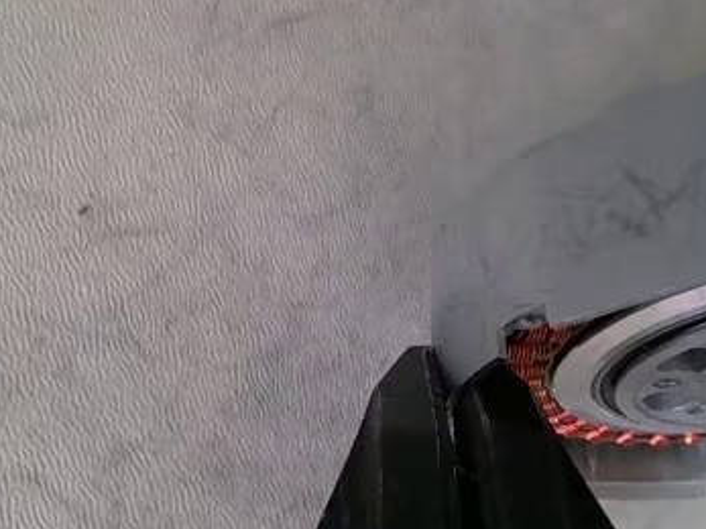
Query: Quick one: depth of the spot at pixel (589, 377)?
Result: Around 10.0 cm.
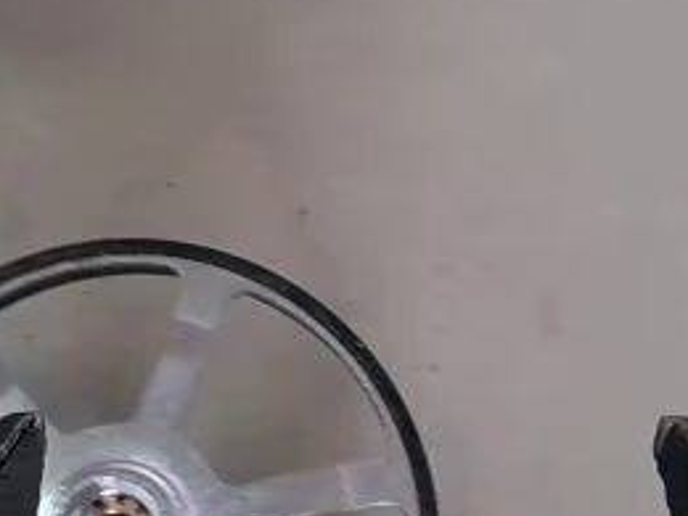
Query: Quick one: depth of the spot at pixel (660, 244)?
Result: Around 20.3 cm.
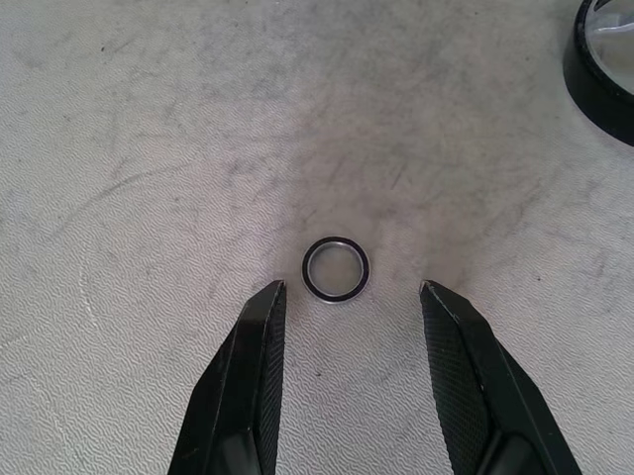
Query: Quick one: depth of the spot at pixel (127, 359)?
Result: Around 10.7 cm.
